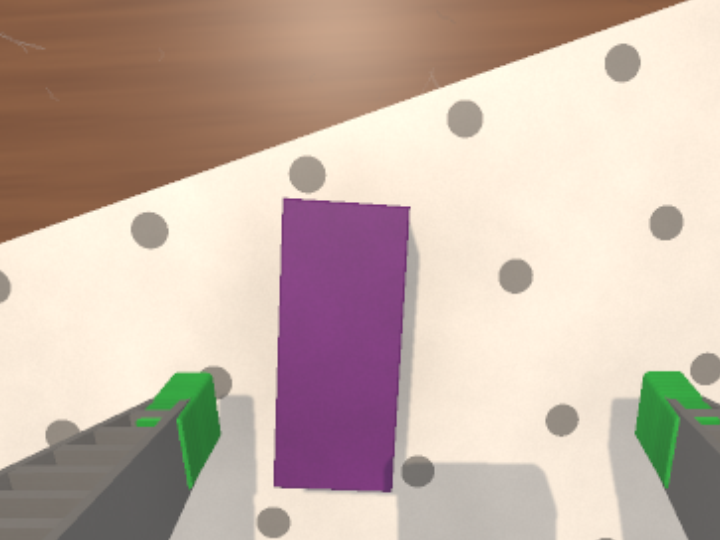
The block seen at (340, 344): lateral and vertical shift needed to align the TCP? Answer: Left: 2.0 cm, up: 1.4 cm
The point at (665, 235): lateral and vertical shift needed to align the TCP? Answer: Right: 6.7 cm, up: 2.8 cm
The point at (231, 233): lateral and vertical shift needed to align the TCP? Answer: Left: 5.3 cm, up: 3.0 cm
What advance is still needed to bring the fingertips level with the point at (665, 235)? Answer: 4.6 cm
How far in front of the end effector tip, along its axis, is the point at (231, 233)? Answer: 3.9 cm
